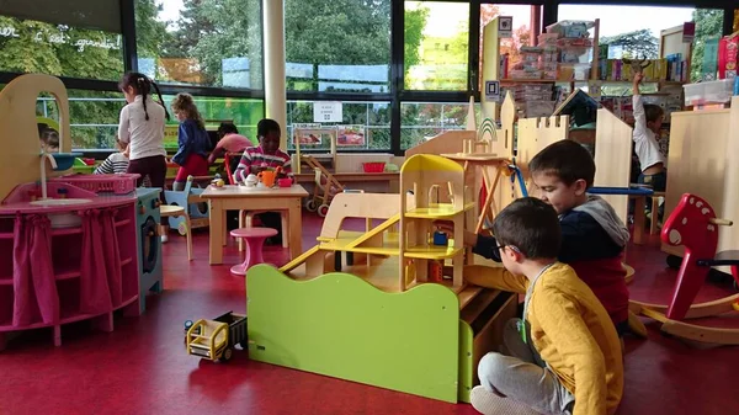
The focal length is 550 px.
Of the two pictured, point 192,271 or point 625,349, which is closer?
point 625,349

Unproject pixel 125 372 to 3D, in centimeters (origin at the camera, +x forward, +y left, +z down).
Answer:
(231, 102, 69)

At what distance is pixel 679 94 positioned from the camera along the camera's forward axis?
6770 millimetres

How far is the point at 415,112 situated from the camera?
7.45 metres

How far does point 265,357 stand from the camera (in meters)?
2.39

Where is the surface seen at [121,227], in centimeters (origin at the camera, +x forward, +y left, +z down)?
(299, 134, 11)

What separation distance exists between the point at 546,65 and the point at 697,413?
500 centimetres

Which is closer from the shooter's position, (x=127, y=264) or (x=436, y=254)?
(x=436, y=254)

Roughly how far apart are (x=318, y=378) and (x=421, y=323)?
1.70 feet

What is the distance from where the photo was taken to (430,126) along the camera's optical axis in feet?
24.7

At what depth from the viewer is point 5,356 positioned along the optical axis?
250 centimetres

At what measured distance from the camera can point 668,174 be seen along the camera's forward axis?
169 inches

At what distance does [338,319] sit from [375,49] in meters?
5.61

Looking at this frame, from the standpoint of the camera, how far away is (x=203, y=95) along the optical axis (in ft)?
21.0

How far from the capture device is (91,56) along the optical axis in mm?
5383

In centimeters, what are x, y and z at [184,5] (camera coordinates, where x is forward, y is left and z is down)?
(614, 205, -224)

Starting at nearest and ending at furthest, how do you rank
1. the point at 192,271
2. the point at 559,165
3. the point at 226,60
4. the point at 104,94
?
the point at 559,165
the point at 192,271
the point at 104,94
the point at 226,60

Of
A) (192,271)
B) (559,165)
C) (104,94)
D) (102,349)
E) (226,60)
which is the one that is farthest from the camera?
(226,60)

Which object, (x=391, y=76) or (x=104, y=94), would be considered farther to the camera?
(x=391, y=76)

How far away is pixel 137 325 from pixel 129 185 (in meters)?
0.77

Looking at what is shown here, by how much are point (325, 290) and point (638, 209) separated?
3834mm

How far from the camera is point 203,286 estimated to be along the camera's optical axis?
3576 mm

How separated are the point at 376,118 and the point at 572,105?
2.79 metres
